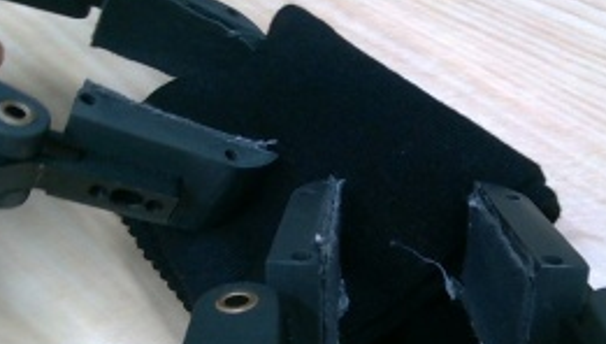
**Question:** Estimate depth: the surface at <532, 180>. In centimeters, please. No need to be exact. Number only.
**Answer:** 10

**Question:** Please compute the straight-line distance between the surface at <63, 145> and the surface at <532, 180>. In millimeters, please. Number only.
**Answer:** 89

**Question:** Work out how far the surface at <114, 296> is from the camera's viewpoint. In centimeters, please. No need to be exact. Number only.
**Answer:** 13

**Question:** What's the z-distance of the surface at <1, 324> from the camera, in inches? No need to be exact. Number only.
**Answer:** 5

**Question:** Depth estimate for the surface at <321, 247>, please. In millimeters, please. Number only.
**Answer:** 72

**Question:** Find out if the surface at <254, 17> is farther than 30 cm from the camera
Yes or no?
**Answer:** no

